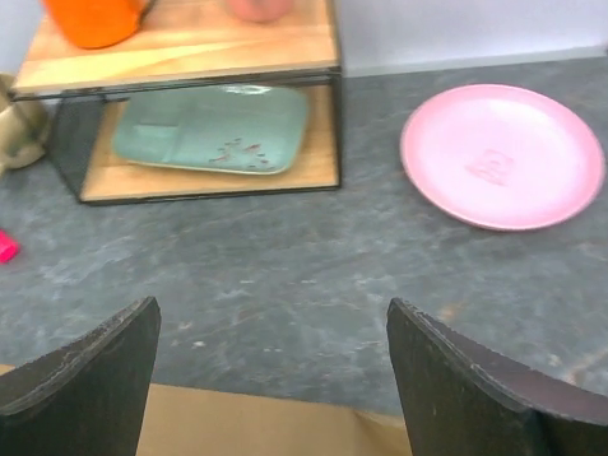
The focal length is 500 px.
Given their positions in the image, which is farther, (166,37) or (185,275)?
(185,275)

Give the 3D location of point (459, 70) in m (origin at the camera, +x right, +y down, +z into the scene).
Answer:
(0.198, -0.201, 0.650)

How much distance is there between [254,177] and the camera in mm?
546

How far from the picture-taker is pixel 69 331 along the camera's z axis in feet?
1.545

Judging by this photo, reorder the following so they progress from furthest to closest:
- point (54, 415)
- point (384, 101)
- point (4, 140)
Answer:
point (384, 101) > point (4, 140) > point (54, 415)

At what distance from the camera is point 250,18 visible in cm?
44.2

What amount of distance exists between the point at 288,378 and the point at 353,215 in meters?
0.185

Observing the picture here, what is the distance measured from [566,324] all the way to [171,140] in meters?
0.443

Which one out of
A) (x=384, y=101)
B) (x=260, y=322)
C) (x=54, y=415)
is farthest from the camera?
(x=384, y=101)

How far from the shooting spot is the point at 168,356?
1.485 ft

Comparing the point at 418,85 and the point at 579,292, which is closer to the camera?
the point at 579,292

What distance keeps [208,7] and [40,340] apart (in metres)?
0.358

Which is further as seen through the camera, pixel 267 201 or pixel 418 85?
pixel 418 85

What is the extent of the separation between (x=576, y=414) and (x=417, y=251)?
0.440 meters

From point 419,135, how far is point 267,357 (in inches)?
11.64

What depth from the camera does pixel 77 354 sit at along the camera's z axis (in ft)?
0.319

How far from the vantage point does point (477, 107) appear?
583mm

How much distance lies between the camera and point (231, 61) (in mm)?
422

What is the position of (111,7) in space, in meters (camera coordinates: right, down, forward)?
(-0.163, -0.187, 0.416)

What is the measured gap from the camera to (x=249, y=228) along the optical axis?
1.729ft

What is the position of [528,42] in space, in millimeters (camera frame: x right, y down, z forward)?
(290, -240, 661)

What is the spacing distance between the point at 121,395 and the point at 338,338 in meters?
0.358

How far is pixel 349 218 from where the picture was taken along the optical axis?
0.528 meters
